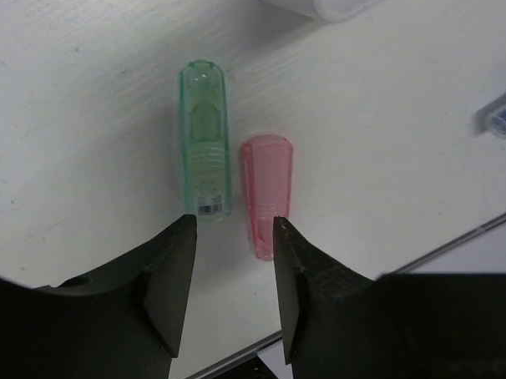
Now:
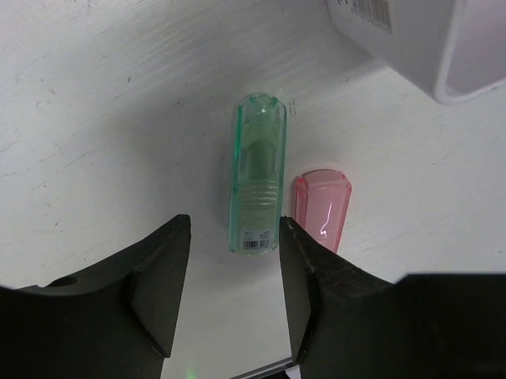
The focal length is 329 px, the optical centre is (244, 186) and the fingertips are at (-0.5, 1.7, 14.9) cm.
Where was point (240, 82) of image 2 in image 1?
[180, 50]
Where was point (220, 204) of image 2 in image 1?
[172, 172]
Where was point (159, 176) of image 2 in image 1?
[113, 146]
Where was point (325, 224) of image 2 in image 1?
[273, 187]
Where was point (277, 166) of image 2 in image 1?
[221, 129]
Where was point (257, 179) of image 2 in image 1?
[204, 141]
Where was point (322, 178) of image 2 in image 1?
[265, 142]
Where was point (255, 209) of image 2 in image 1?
[205, 172]
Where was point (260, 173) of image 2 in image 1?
[206, 135]
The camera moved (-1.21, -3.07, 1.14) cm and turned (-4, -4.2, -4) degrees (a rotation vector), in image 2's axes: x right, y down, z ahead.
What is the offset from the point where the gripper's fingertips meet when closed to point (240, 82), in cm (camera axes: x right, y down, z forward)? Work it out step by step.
Match in image 1: (180, 50)
Lens distortion: small
Corrected for the turn = (180, 50) rotated by (4, 4.2, 4) degrees = (214, 20)
Parallax in y = 20 - 82 = -62 px
Pixels from centre = 20 - 186 = -166 px
Depth = (focal length × move down - pixels from centre × move ahead) / parallax = (329 × (-3.07) - (-166) × 1.14) / (-62) = (-1010.03 - (-189.24)) / (-62) = -820.79 / (-62) = 13.2 cm
Right of the camera = (x - centre x) × depth / focal length = (240 - 244) × 13.2 / 329 = -0.2 cm
Down from the camera = (y - centre y) × depth / focal length = (82 - 186) × 13.2 / 329 = -4.2 cm
Offset = (right, down, depth) - fingertips = (-0.2, -4.2, 13.2) - (-0.5, 1.7, 14.9) = (0.3, -5.9, -1.7) cm
Between the fingers? no
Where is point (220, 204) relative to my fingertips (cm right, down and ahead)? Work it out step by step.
Match in image 1: (172, 172)
Lens distortion: small
Corrected for the turn = (172, 172) rotated by (4, 4.2, 4) degrees = (198, 145)
Parallax in y = 145 - 204 = -59 px
Pixels from centre = 145 - 186 = -41 px
Depth = (focal length × move down - pixels from centre × move ahead) / parallax = (329 × (-3.07) - (-41) × 1.14) / (-59) = (-1010.03 - (-46.74)) / (-59) = -963.29 / (-59) = 16.3 cm
Right of the camera = (x - centre x) × depth / focal length = (220 - 244) × 16.3 / 329 = -1.2 cm
Down from the camera = (y - centre y) × depth / focal length = (204 - 186) × 16.3 / 329 = 0.9 cm
Offset = (right, down, depth) - fingertips = (-1.2, 0.9, 16.3) - (-0.5, 1.7, 14.9) = (-0.7, -0.8, 1.4) cm
Between the fingers? maybe
